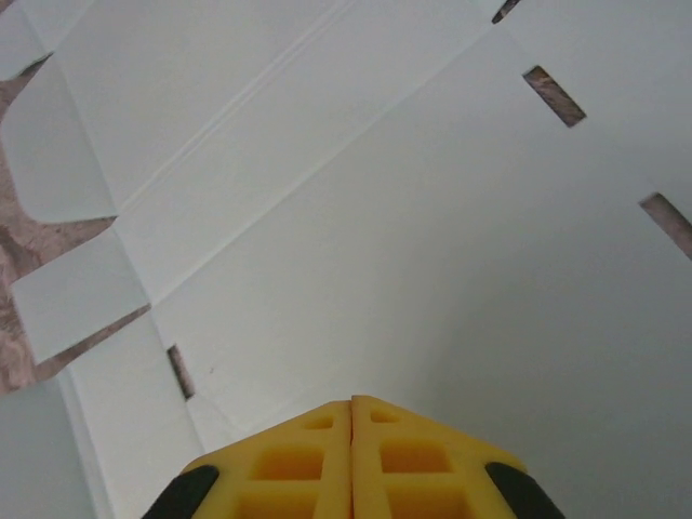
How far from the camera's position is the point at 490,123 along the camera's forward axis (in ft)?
0.384

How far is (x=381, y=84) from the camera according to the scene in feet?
0.432

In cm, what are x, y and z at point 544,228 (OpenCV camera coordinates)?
(5.1, -0.8, 10.9)

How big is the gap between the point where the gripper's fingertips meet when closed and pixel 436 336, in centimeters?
3.6

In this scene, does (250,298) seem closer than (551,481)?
No

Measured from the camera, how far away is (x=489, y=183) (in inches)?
4.55

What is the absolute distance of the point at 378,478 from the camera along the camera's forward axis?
6.0cm

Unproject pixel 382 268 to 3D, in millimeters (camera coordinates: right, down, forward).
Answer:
(10, 3, 125)

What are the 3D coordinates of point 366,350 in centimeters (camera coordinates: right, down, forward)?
(0.5, 2.7, 12.4)

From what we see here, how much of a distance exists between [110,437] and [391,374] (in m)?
0.116

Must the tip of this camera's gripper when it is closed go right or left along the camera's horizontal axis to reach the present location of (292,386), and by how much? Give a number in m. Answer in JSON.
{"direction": "left", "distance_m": 0.018}

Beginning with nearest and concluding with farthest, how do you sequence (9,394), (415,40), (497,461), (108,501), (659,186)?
(497,461) < (659,186) < (415,40) < (108,501) < (9,394)

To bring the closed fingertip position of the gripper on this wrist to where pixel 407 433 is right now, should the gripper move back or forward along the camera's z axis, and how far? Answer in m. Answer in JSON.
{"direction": "back", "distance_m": 0.020}

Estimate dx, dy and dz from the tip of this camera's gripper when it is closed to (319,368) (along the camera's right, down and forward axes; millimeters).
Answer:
(-10, -2, 36)

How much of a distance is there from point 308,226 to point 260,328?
1.46 inches

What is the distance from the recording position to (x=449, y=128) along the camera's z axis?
12.2cm

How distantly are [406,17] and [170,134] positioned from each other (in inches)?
3.86

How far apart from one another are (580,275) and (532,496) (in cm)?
6.6

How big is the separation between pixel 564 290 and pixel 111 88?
19.3 centimetres

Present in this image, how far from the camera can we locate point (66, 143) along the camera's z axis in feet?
0.624

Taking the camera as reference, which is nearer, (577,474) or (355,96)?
(577,474)

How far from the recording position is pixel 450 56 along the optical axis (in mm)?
124

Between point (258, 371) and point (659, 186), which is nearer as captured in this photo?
point (659, 186)

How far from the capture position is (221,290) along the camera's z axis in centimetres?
14.7

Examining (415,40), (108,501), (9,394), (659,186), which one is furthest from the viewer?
(9,394)

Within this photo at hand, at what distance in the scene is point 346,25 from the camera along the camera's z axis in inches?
5.46

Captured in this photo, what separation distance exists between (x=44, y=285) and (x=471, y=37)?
7.77 inches
